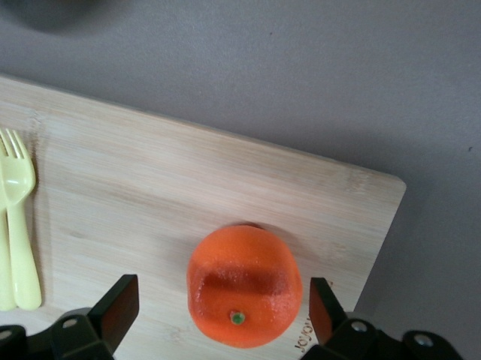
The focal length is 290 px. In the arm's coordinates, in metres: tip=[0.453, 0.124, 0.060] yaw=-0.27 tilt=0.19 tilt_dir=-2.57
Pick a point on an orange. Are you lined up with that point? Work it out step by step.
Orange: at (244, 284)
Spot straight below the gripper: (225, 291)
Offset right in the image ≈ 0.010 m
Offset up in the image ≈ 0.004 m
Image right, in the arm's axes = (cos(yaw), sin(yaw)) = (cos(-0.27), sin(-0.27)) = (0.964, -0.267)
Image up, in the arm's axes = (-sin(yaw), cos(yaw)) = (0.267, 0.964)
Move = offset right × image right + offset up × image up = 0.010 × (0.964, -0.267) + 0.004 × (0.267, 0.964) = (0.011, 0.001) m
Goal = tip + move = (0.453, 0.124) + (0.011, 0.001) = (0.464, 0.125) m
Length of the move = √(0.011² + 0.001²) = 0.011 m
Lined up (within 0.02 m)? 0.011 < 0.02, so yes
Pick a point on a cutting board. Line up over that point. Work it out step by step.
Cutting board: at (136, 184)
Spot straight below the gripper: (225, 291)
Offset right in the image ≈ -0.074 m
Offset up in the image ≈ 0.051 m
Image right, in the arm's axes = (cos(yaw), sin(yaw)) = (cos(-0.27), sin(-0.27)) = (0.964, -0.267)
Image up, in the arm's axes = (-sin(yaw), cos(yaw)) = (0.267, 0.964)
Move = offset right × image right + offset up × image up = -0.074 × (0.964, -0.267) + 0.051 × (0.267, 0.964) = (-0.058, 0.069) m
Goal = tip + move = (0.453, 0.124) + (-0.058, 0.069) = (0.395, 0.193) m
Length of the move = √((-0.058)² + 0.069²) = 0.090 m
Lined up before moving (within 0.02 m)? 0.090 ≥ 0.02, so no
